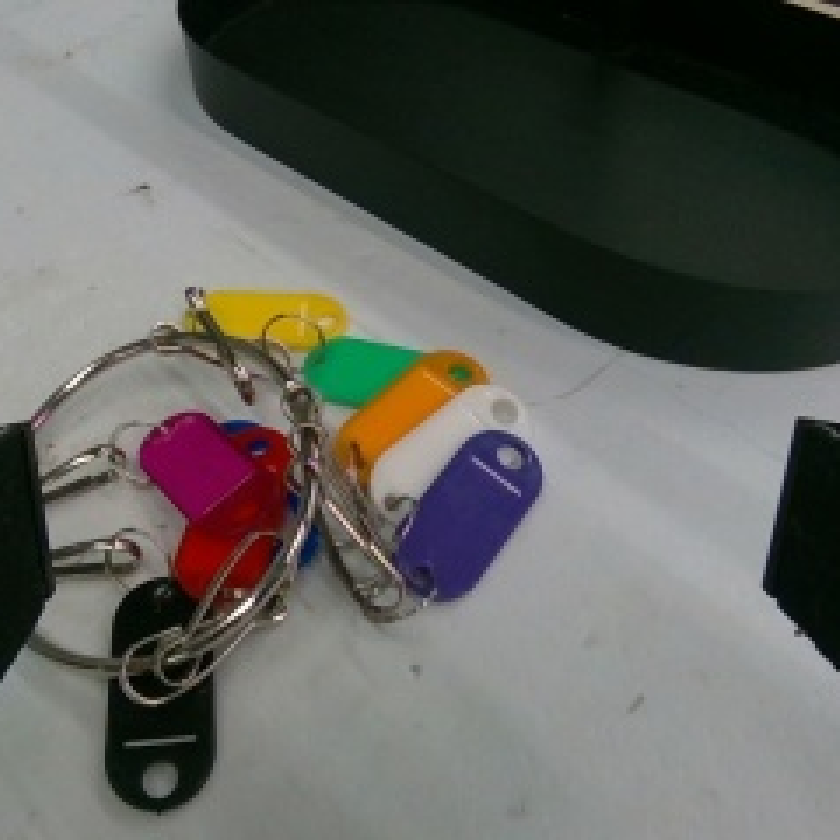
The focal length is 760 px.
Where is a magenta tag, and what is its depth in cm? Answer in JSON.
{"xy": [215, 481], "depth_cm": 18.0}
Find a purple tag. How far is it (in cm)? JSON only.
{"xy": [481, 495], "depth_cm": 17.8}
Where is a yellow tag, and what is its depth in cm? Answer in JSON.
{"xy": [302, 316], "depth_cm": 22.3}
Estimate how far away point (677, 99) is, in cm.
28.3
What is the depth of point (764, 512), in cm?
17.9
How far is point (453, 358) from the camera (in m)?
0.205
